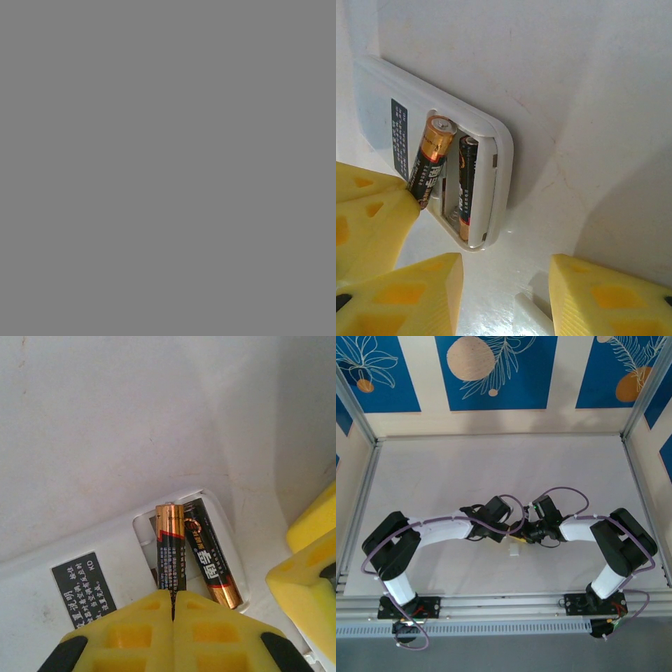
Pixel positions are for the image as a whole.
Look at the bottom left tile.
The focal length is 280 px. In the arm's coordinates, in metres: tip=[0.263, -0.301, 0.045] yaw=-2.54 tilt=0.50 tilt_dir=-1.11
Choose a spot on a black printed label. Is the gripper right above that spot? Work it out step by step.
Black printed label: at (83, 590)
Going straight down, the gripper lands at: (169, 585)
Gap right in the picture ≈ -0.033 m
Gap up in the picture ≈ 0.003 m
Picture right, in the arm's axes = (cos(yaw), sin(yaw)) = (cos(-2.54), sin(-2.54)) = (-0.824, -0.566)
Picture up, in the arm's axes = (-sin(yaw), cos(yaw)) = (0.566, -0.824)
Move = gap right × picture right + gap up × picture up = -0.033 × (-0.824, -0.566) + 0.003 × (0.566, -0.824) = (0.029, 0.016) m
Goal = tip + move = (0.263, -0.301) + (0.029, 0.016) = (0.292, -0.285) m
Distance to move = √(0.029² + 0.016²) = 0.033 m
Lined up (within 0.02 m)? 0.033 ≥ 0.02, so no
